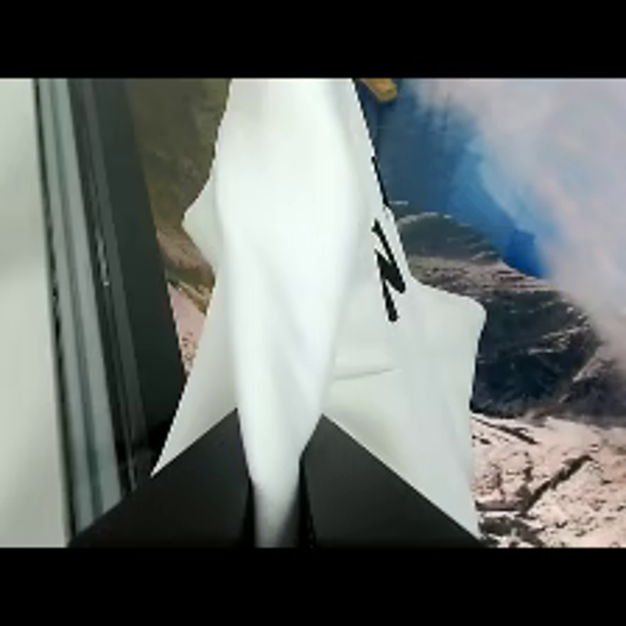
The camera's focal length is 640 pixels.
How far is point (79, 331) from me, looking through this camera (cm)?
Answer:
60.7 centimeters
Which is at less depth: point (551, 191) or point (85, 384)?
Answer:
point (85, 384)
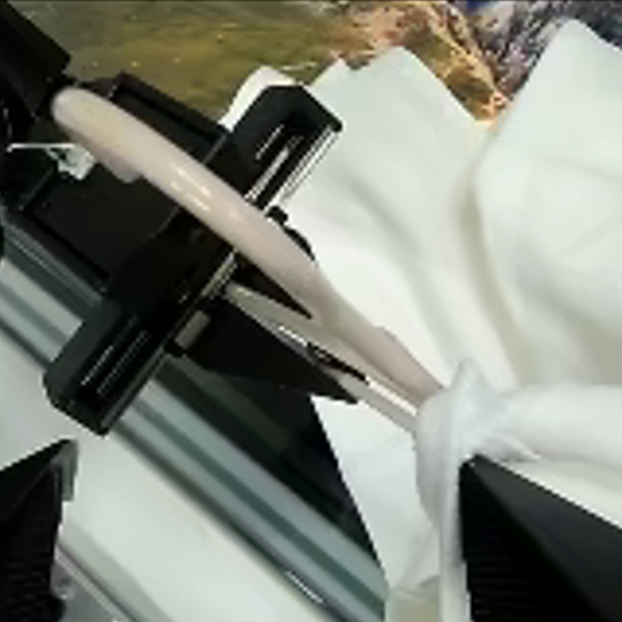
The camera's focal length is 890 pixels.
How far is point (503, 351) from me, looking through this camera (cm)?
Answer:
45.2 centimeters
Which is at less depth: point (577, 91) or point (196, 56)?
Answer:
point (577, 91)
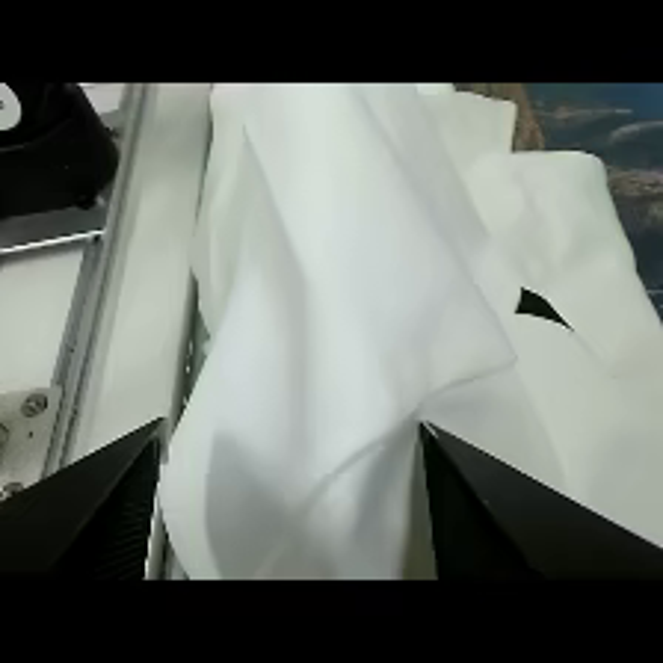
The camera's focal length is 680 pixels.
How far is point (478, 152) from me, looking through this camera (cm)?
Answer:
51.5 centimeters
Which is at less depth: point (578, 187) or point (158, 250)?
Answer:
point (578, 187)
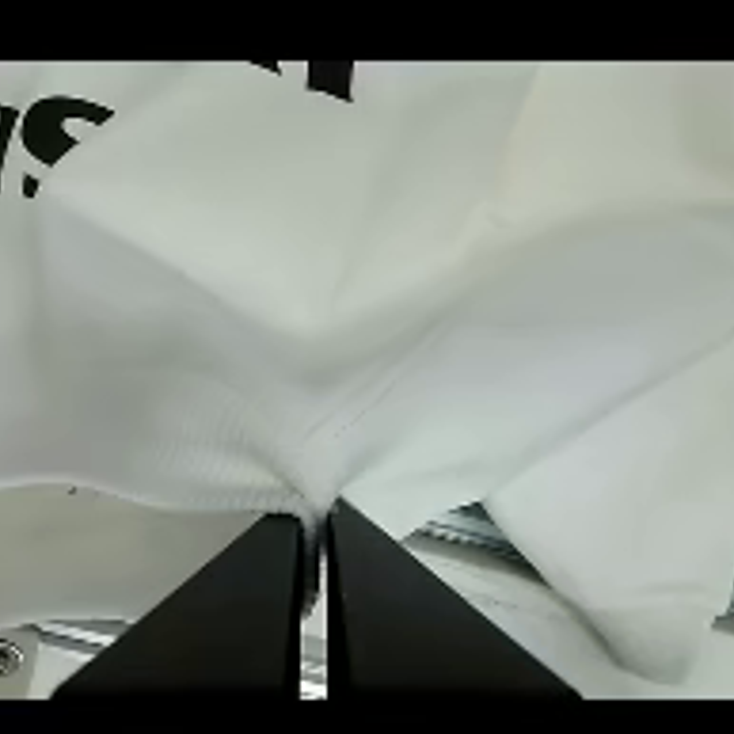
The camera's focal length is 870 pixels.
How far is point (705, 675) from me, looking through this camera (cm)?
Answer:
45.3 centimeters
